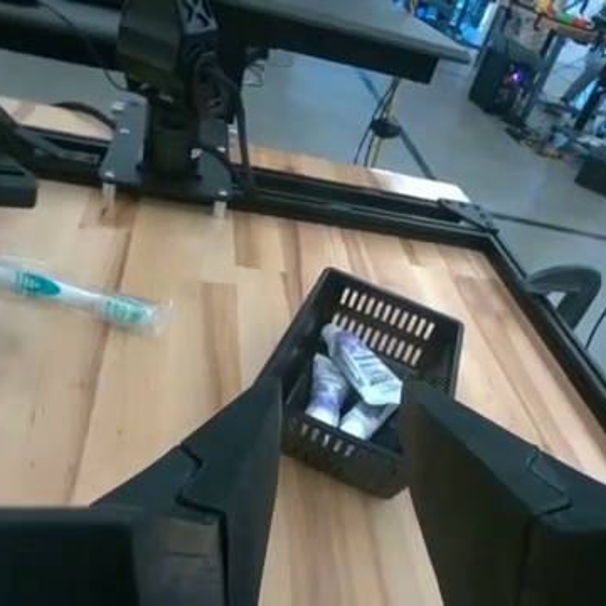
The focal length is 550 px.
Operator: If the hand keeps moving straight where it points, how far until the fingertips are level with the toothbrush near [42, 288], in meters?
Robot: 0.276
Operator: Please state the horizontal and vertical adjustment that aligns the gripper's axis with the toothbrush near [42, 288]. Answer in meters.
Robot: left by 0.197, then down by 0.071
